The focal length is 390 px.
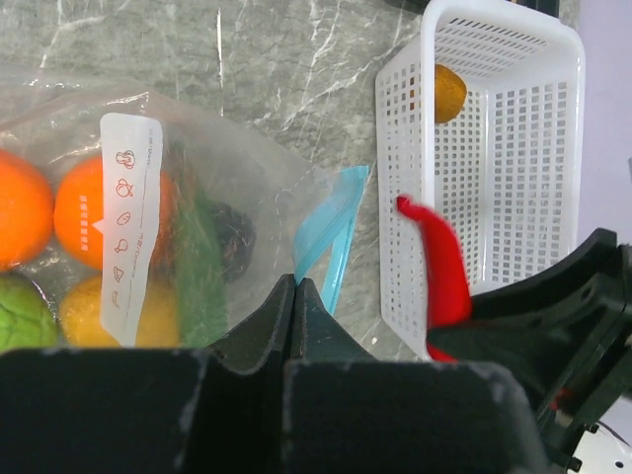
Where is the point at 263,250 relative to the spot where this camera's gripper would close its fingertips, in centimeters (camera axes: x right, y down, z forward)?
(-4.1, -0.8, 20.5)

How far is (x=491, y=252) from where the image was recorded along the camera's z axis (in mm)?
525

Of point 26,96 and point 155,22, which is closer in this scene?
point 26,96

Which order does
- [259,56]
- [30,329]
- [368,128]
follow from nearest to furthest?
[30,329] → [259,56] → [368,128]

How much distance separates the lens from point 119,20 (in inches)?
10.77

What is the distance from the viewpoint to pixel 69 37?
259 millimetres

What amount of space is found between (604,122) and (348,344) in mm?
753

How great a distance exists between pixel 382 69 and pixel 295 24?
9.3 cm

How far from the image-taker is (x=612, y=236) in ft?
0.71

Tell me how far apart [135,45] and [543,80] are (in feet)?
1.43

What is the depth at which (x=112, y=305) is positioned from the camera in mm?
216

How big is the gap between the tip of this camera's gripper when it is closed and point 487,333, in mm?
149

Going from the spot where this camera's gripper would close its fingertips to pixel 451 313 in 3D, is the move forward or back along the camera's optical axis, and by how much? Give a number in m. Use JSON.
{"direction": "forward", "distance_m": 0.108}

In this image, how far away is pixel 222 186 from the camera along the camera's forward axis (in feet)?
1.08

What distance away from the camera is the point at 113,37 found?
0.27m

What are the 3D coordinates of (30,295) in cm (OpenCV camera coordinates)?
(-16.9, 3.3, 22.8)

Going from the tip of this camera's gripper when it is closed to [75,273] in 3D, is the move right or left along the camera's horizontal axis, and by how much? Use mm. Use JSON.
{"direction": "left", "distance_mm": 146}

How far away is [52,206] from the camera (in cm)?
23.0

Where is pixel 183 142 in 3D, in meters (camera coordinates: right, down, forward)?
(-0.104, -0.077, 0.305)

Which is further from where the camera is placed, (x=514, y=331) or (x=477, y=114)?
(x=477, y=114)

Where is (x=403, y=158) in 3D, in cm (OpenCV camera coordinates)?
(8.0, -7.3, 34.7)

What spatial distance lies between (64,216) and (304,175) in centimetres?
20.7

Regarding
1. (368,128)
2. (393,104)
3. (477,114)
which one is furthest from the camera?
(477,114)

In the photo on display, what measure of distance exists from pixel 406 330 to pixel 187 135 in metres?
0.27

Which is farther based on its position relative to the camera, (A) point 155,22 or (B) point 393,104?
(B) point 393,104

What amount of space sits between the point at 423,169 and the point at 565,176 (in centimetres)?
24.5

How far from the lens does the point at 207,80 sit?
0.31m
